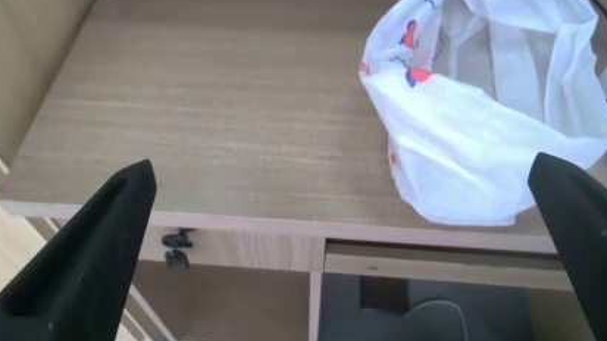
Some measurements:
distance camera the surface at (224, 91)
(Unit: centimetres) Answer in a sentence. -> The range from the camera to the surface at (224, 91) is 54.2 centimetres.
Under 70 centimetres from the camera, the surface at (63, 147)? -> yes
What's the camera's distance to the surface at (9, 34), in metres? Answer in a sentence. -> The surface at (9, 34) lies at roughly 0.501 metres from the camera.
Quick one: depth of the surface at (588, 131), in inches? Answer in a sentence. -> The distance from the camera to the surface at (588, 131) is 17.8 inches.
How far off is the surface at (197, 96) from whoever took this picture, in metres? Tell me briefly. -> The surface at (197, 96) is at a depth of 0.538 metres.
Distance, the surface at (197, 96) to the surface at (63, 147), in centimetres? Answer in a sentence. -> In the real scene, the surface at (197, 96) and the surface at (63, 147) are separated by 14.7 centimetres, point to point.
